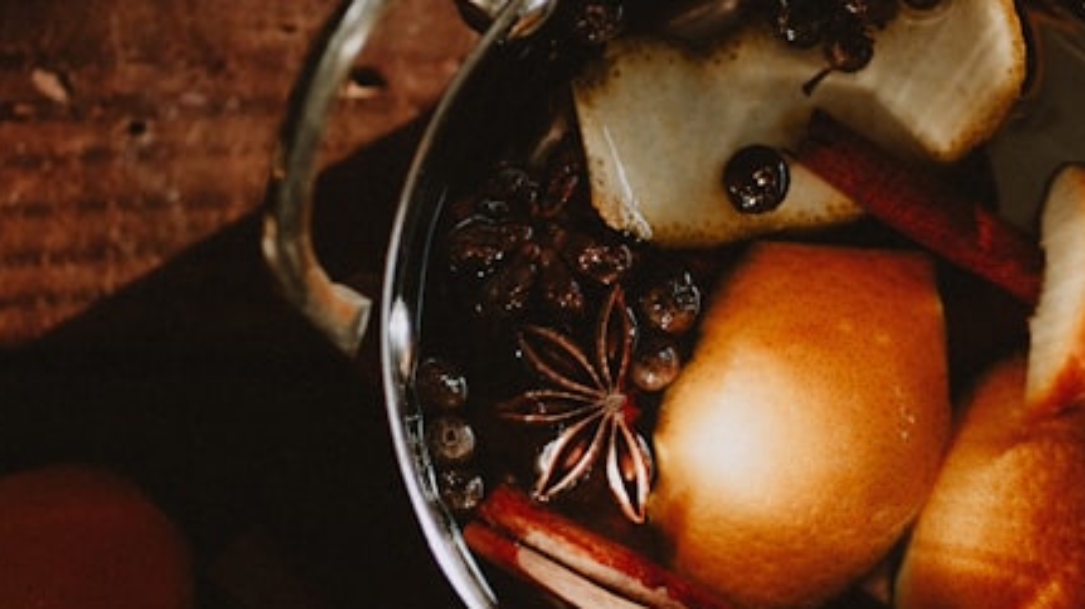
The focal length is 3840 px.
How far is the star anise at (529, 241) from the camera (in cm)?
59.6
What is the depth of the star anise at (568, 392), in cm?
59.6
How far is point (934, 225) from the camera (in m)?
0.596
